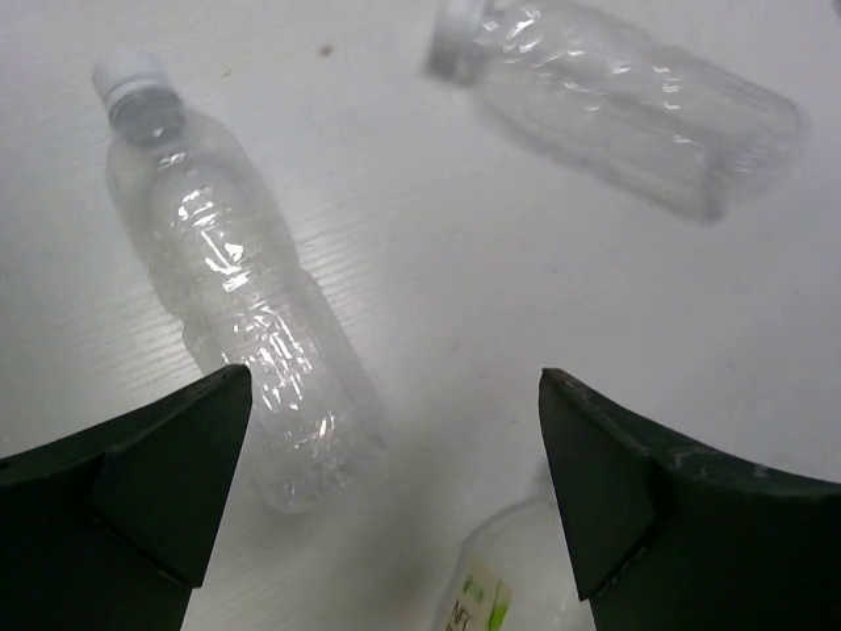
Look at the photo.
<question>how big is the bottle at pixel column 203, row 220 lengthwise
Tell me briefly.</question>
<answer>24.8 centimetres, roughly.</answer>
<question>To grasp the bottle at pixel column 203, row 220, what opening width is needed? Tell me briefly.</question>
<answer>The bottle at pixel column 203, row 220: about 7.1 centimetres.</answer>
